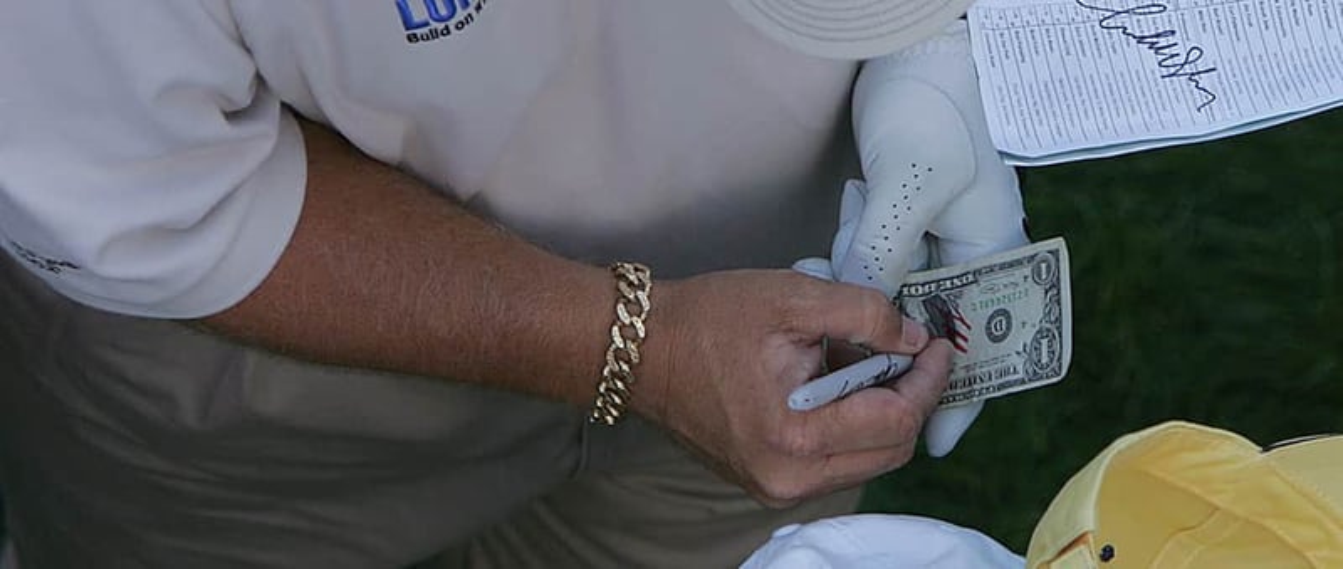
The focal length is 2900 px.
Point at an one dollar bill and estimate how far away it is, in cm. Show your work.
Position in the image: (999, 319)
Opposite edges: (909, 316), (1071, 307)
Apparent size = √((1071 - 909)² + (316 - 307)²) = 162 px
Real size ≈ 8.0 cm
Depth = focal length · real size / apparent size = 2900 · 8.0 / 162 = 143.2 cm
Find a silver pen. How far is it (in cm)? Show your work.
Position in the image: (848, 380)
Opposite edges: (788, 403), (912, 358)
Apparent size = √((912 - 788)² + (403 - 358)²) = 132 px
Real size ≈ 6.4 cm
Depth = focal length · real size / apparent size = 2900 · 6.4 / 132 = 140.6 cm
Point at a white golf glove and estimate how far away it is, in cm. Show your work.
Position in the image: (922, 185)
Opposite edges: (925, 41), (929, 450)
Apparent size = √((929 - 925)² + (450 - 41)²) = 409 px
Real size ≈ 20.4 cm
Depth = focal length · real size / apparent size = 2900 · 20.4 / 409 = 144.6 cm
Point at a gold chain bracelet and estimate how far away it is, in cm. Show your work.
Position in the image: (623, 343)
Opposite edges: (606, 423), (638, 264)
Apparent size = √((638 - 606)² + (423 - 264)²) = 162 px
Real size ≈ 7.9 cm
Depth = focal length · real size / apparent size = 2900 · 7.9 / 162 = 141.4 cm
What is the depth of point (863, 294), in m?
1.39
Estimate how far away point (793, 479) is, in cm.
141.1
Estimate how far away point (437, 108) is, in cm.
135.2
